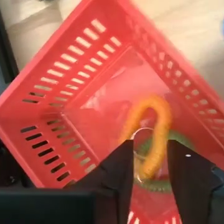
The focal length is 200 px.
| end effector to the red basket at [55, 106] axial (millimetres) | 62 |
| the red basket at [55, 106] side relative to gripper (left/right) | left |
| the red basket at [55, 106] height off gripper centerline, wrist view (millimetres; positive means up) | +5 |
